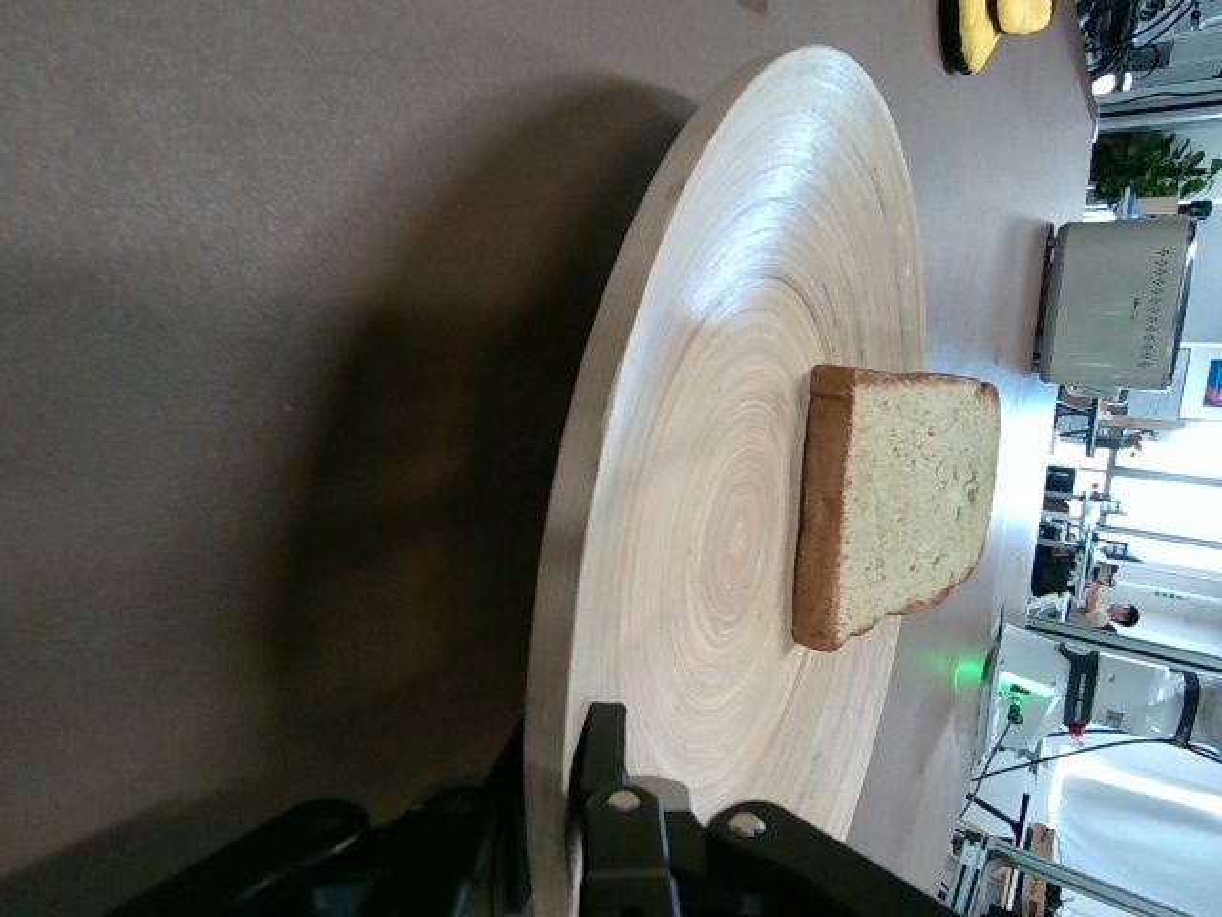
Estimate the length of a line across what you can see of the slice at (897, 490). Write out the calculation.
Actual span ≈ 10.6 cm
Edges: (888, 617), (907, 373)
Apparent span = √((907 - 888)² + (617 - 373)²) = 245 px
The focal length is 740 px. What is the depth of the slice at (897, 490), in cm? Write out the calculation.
Depth = focal length · actual span / apparent span = 740 · 10.6 / 245 = 32.0 cm
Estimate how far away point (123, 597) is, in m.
0.11
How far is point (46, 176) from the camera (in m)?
0.10
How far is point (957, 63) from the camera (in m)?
0.47
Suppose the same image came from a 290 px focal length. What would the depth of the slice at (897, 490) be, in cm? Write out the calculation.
Depth = focal length · actual span / apparent span = 290 · 10.6 / 245 = 12.5 cm
